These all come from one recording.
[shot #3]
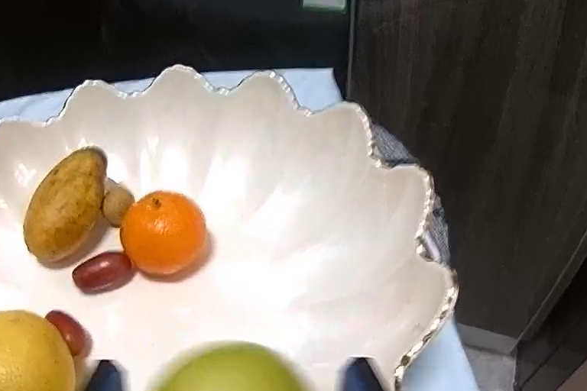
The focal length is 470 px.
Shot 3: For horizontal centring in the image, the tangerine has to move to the right.
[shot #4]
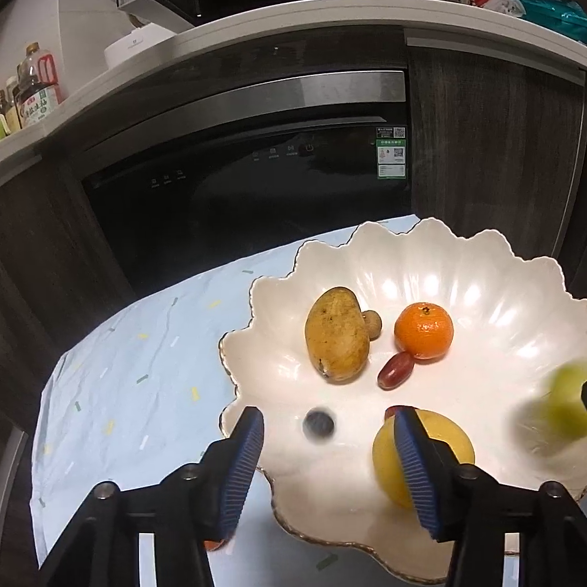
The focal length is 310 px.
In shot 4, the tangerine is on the right.
